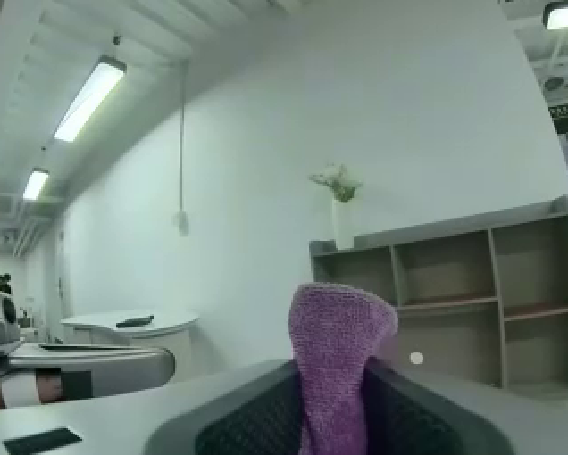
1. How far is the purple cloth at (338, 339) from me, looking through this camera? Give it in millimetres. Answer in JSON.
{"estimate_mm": 94}
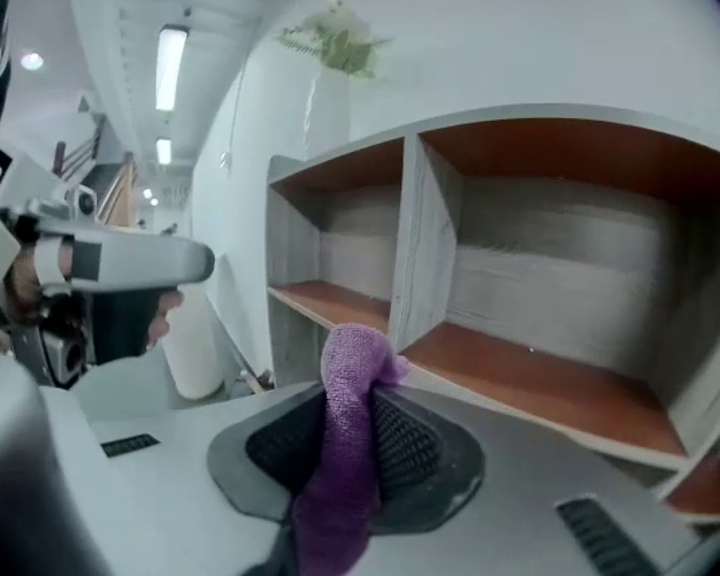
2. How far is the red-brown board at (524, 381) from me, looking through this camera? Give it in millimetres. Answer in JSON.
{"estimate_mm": 151}
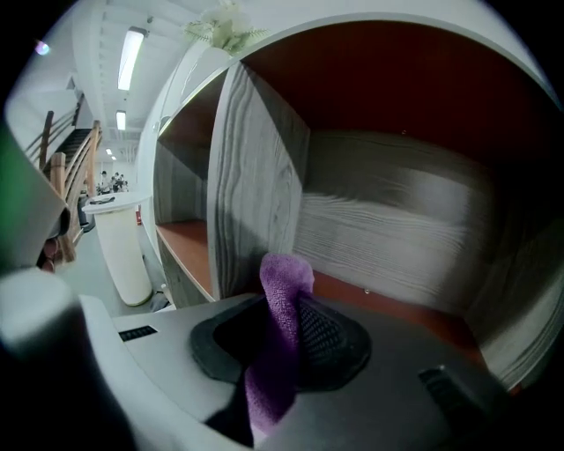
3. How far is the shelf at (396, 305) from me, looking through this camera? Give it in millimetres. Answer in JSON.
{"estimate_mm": 124}
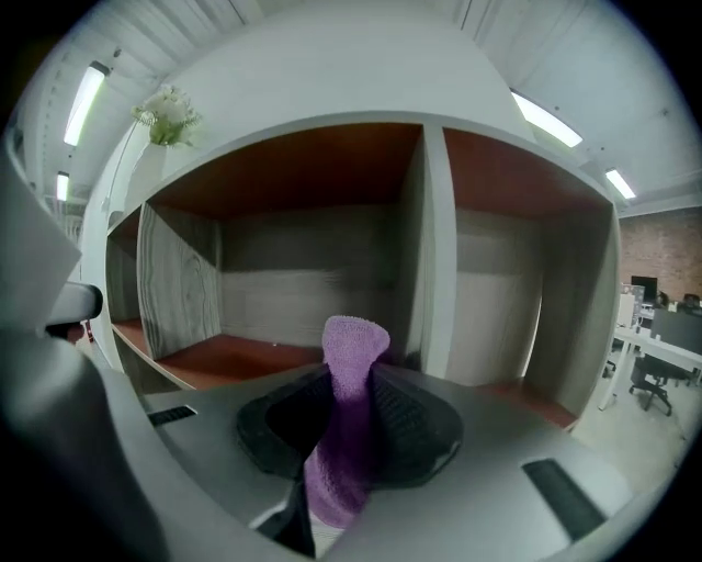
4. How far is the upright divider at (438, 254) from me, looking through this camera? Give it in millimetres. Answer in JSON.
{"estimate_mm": 77}
